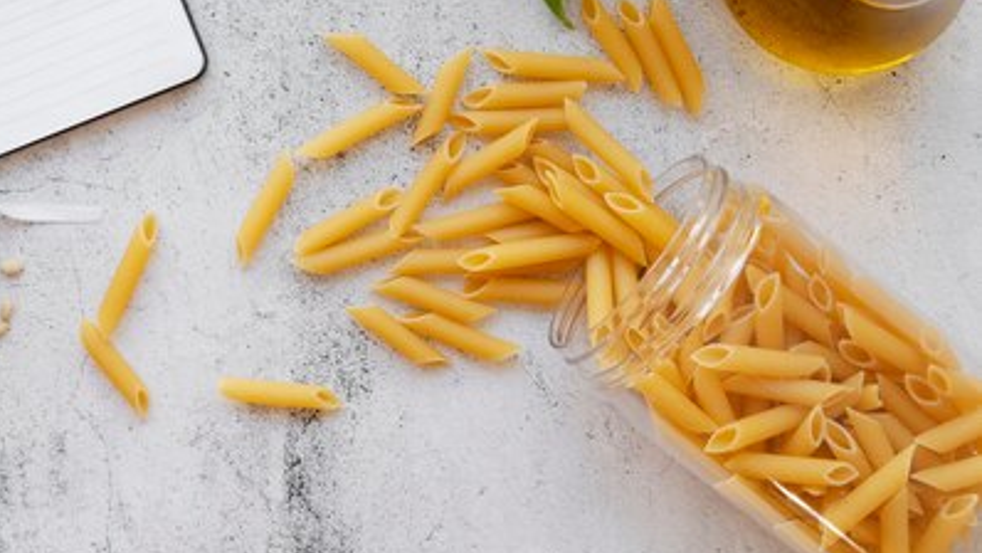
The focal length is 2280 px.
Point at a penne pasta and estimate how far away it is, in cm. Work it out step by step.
Location: (553, 67)
Endpoints: (484, 60), (623, 77)
Apparent size = √((623 - 484)² + (77 - 60)²) = 140 px
Physical size ≈ 4.6 cm
Distance = focal length × physical size / apparent size = 2280 × 4.6 / 140 = 74.9 cm
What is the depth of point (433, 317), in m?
0.753
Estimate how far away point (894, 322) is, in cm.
70.1
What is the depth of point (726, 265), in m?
0.697
